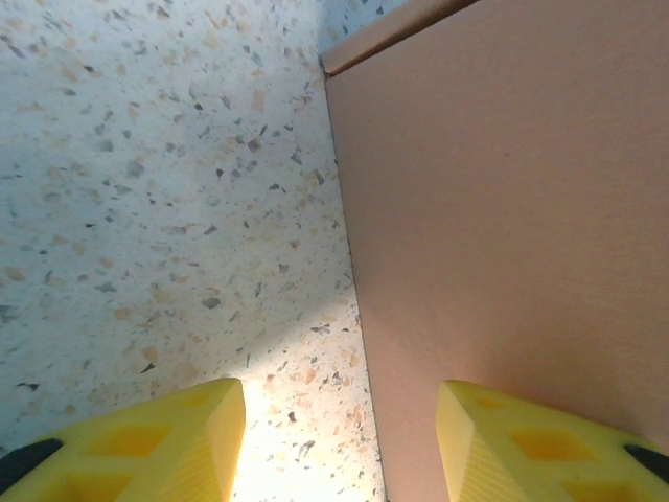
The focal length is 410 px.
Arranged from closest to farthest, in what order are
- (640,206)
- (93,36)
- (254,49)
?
1. (640,206)
2. (93,36)
3. (254,49)

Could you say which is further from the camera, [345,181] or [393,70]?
[345,181]

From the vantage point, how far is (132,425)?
0.229ft

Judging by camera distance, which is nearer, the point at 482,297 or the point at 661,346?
the point at 661,346

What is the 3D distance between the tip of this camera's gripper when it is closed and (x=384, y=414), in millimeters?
43

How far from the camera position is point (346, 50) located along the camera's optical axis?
104 millimetres

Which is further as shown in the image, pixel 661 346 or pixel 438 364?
pixel 438 364

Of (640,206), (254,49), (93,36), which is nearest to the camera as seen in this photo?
(640,206)

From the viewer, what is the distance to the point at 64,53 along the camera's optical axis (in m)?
0.079

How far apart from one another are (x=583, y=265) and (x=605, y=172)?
0.052ft

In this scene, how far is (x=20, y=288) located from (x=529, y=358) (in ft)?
0.328

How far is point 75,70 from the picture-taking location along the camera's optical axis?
0.080 meters

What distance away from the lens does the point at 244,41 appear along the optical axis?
100 millimetres

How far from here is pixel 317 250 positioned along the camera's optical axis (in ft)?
0.383

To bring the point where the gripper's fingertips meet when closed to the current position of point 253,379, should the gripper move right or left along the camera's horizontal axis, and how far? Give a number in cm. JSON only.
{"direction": "left", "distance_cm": 2.3}

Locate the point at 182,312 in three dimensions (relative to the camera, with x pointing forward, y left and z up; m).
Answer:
(0.095, 0.036, -0.015)

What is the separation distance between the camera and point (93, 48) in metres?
0.081

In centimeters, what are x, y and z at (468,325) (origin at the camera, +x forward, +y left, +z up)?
(9.2, -3.0, -1.7)

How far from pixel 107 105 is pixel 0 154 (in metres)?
0.021

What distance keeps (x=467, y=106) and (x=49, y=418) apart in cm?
10.4

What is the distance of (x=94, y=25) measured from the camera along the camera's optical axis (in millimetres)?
81

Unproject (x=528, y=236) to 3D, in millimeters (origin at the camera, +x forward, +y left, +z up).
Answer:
(75, -36, 3)

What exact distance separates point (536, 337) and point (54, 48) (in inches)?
4.27

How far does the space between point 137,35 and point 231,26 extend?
0.022 meters

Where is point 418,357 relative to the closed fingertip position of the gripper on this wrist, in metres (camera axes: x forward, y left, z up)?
(0.016, -0.021, 0.006)

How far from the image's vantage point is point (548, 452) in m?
0.069

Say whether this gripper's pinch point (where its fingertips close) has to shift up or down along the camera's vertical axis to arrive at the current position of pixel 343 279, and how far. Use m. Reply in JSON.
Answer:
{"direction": "up", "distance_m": 0.025}
